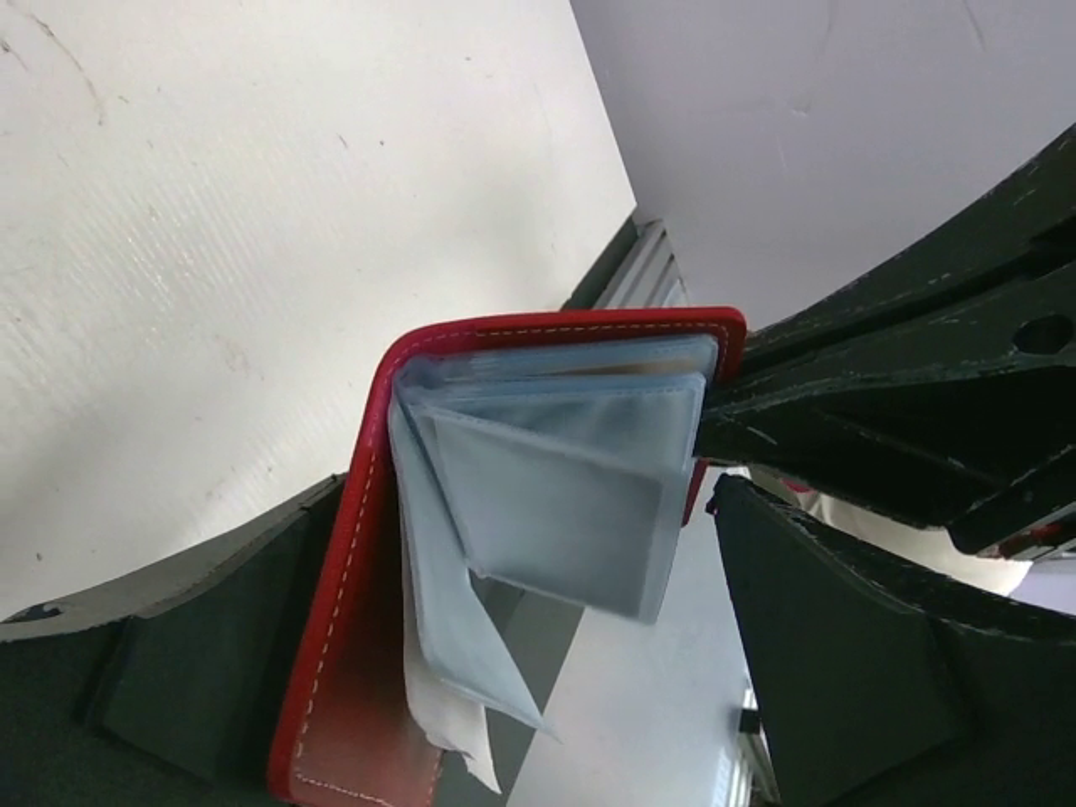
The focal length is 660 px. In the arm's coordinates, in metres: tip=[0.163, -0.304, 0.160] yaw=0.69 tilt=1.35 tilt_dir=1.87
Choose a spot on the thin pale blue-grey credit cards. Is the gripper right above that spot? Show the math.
Thin pale blue-grey credit cards: at (570, 486)
Going straight down, the gripper lands at: (160, 517)
Gap right in the picture ≈ -0.004 m
Gap up in the picture ≈ 0.000 m
Picture right, in the arm's axes = (cos(yaw), sin(yaw)) = (cos(0.69), sin(0.69)) = (0.771, 0.637)
Picture up, in the arm's axes = (-sin(yaw), cos(yaw)) = (-0.637, 0.771)
Move = gap right · picture right + gap up · picture up = -0.004 · (0.771, 0.637) + 0.000 · (-0.637, 0.771) = (-0.003, -0.003) m
New position = tip + move = (0.163, -0.304) + (-0.003, -0.003) = (0.160, -0.307) m
Length of the move = √((-0.003)² + (-0.003)²) = 0.004 m
Lined up (within 0.02 m)? 0.004 < 0.02, so yes
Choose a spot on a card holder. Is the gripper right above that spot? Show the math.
Card holder: at (343, 639)
Going straight down, the gripper lands at: (160, 517)
Gap right in the picture ≈ -0.041 m (measured parallel to the ground, though from here the point appears right of the landing spot)
Gap up in the picture ≈ -0.030 m
Picture right, in the arm's axes = (cos(yaw), sin(yaw)) = (cos(0.69), sin(0.69)) = (0.771, 0.637)
Picture up, in the arm's axes = (-sin(yaw), cos(yaw)) = (-0.637, 0.771)
Move = gap right · picture right + gap up · picture up = -0.041 · (0.771, 0.637) + (-0.030) · (-0.637, 0.771) = (-0.013, -0.049) m
New position = tip + move = (0.163, -0.304) + (-0.013, -0.049) = (0.150, -0.353) m
Length of the move = √((-0.013)² + (-0.049)²) = 0.051 m
Lined up (within 0.02 m)? 0.051 ≥ 0.02, so no
